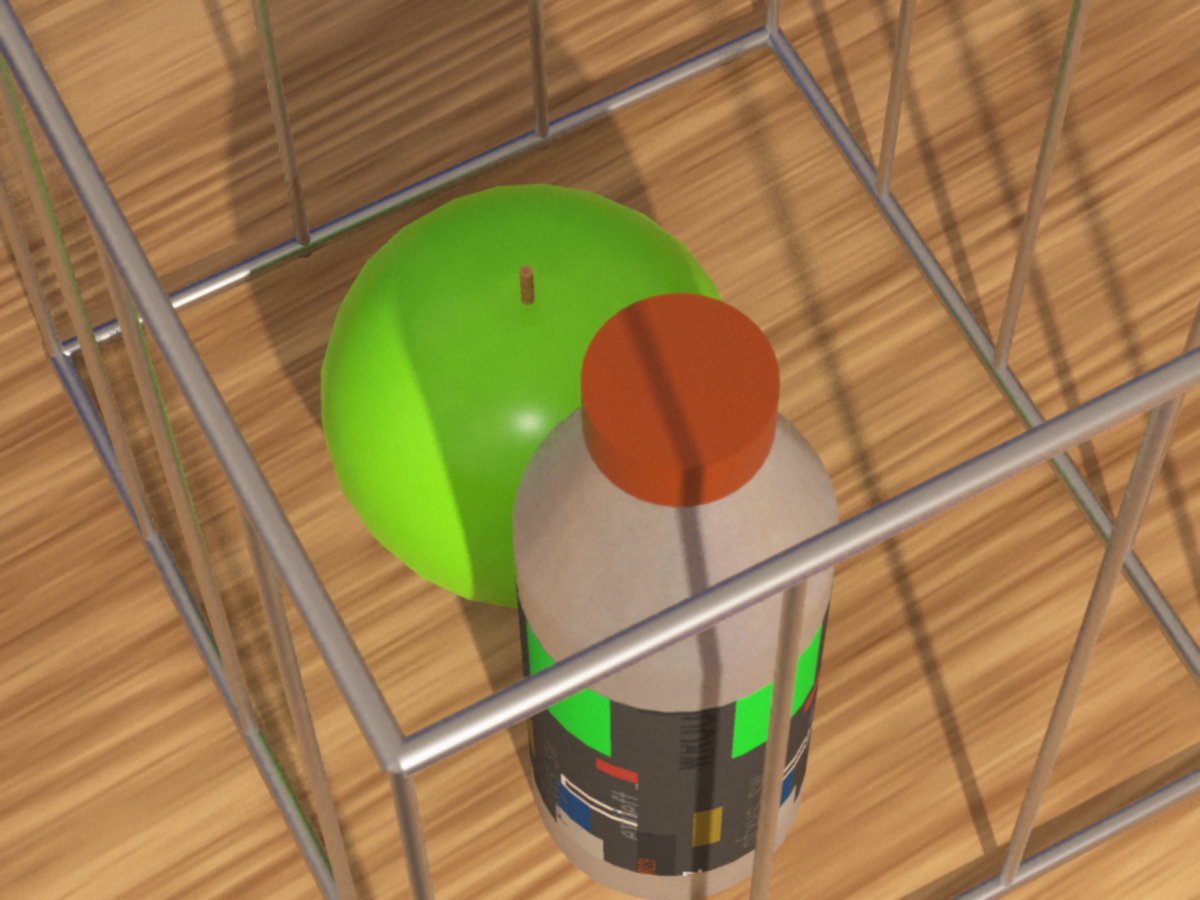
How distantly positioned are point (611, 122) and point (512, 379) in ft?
0.42

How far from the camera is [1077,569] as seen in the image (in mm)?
622

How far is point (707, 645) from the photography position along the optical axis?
1.595ft

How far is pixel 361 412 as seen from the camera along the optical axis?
1.875 ft

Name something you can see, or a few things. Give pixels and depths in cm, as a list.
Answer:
- bottle (640, 544): 47.3 cm

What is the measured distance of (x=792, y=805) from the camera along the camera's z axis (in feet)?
1.91

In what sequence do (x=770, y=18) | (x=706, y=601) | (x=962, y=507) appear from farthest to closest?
(x=770, y=18)
(x=962, y=507)
(x=706, y=601)

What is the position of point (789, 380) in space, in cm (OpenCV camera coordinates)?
(4.0, -1.5, 64.3)

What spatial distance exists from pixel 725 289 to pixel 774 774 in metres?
0.21

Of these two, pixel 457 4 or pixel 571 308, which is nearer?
pixel 571 308

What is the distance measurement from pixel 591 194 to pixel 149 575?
0.12 metres

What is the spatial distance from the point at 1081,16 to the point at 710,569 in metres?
0.12

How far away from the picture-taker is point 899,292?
65.2cm

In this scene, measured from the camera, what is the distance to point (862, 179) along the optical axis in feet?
2.17

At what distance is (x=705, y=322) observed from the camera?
0.46 metres

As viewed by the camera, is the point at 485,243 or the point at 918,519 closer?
the point at 918,519

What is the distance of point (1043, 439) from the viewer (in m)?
0.40

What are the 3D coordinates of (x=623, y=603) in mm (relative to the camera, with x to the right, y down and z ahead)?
(4, 24, 482)
